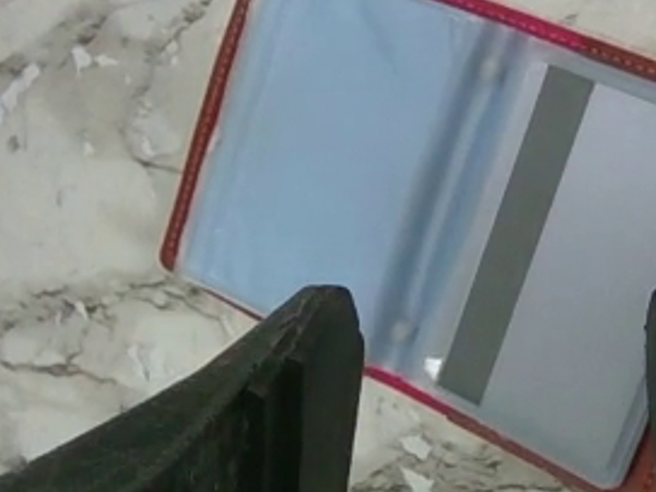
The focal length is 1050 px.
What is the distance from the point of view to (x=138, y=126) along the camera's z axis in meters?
0.326

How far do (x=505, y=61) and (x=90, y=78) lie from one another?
0.141 metres

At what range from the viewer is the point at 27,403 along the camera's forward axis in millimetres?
359

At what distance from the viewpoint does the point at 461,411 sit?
0.871 ft

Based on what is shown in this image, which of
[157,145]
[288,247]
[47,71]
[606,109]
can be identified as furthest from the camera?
[47,71]

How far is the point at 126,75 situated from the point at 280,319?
20.9 cm

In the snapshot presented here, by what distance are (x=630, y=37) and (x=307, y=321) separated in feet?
0.484

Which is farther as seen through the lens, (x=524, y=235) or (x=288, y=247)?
(x=288, y=247)

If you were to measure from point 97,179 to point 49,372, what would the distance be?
64mm

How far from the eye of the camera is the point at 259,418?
0.332ft

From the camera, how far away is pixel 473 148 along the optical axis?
257mm

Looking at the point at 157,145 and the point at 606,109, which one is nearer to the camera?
the point at 606,109

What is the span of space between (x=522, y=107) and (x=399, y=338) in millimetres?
68

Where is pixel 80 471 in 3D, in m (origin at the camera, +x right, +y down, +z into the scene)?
(-0.019, 0.018, 0.090)

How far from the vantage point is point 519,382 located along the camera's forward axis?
255 mm

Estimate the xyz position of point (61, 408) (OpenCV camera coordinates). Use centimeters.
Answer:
(-8.0, 5.0, 35.1)

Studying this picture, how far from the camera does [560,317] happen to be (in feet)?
0.813

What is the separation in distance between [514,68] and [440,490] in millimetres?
113

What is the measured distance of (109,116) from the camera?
0.331m

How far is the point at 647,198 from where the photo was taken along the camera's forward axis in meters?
0.234

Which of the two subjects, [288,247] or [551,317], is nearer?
[551,317]

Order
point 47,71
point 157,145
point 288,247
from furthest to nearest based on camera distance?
point 47,71, point 157,145, point 288,247

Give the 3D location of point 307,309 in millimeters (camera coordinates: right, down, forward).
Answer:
(-2, 8, 136)
